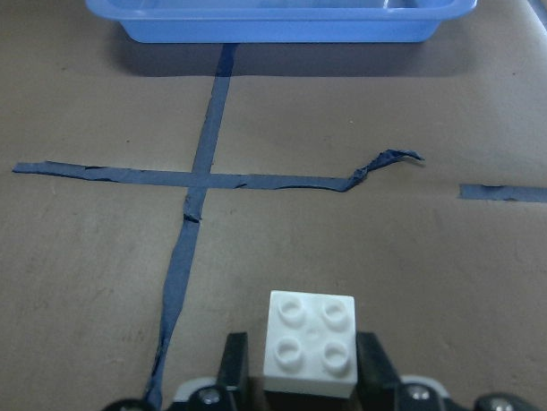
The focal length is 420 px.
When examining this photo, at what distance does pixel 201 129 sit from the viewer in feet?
0.803

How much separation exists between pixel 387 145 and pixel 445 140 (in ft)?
0.112

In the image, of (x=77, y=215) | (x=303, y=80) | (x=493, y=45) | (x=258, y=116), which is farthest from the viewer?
(x=493, y=45)

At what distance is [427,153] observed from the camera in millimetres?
232

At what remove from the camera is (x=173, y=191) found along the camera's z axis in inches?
8.51

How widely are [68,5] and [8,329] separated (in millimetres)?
280

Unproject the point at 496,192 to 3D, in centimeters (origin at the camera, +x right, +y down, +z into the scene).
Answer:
(11.5, -0.7, 21.5)

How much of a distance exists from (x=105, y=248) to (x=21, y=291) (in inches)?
1.51

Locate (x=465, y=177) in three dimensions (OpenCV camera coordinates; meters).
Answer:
(0.101, -0.015, 0.221)

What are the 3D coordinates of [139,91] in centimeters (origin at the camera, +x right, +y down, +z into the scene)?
(-8.6, -7.3, 26.7)

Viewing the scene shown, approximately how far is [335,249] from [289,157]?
0.208ft

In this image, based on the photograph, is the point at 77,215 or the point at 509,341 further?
the point at 77,215

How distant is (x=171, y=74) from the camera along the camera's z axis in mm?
277

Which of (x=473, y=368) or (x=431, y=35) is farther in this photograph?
(x=431, y=35)

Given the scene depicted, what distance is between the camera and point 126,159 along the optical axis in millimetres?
230

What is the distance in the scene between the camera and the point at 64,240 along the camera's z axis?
0.197 meters

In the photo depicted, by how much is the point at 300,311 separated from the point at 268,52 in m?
0.202

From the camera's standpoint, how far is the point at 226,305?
177mm

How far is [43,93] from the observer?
267 mm

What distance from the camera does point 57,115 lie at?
9.98 inches

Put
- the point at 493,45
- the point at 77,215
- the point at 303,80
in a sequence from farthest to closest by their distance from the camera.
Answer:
the point at 493,45, the point at 303,80, the point at 77,215

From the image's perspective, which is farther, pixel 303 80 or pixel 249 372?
pixel 303 80

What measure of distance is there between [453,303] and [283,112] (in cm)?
14.4
